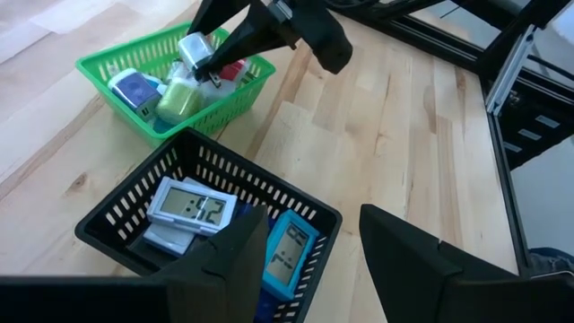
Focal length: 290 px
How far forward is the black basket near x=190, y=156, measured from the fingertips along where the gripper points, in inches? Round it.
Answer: 6
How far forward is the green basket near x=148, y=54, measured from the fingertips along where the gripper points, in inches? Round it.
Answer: 9
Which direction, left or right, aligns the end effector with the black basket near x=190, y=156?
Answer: left
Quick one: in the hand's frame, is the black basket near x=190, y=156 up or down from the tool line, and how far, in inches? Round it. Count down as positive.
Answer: 1
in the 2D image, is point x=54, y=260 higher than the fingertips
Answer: no
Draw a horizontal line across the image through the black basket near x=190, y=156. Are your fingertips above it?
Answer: no
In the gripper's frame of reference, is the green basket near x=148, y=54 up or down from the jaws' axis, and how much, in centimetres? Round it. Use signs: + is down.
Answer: -6
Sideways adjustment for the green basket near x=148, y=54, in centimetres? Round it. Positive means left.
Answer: 16
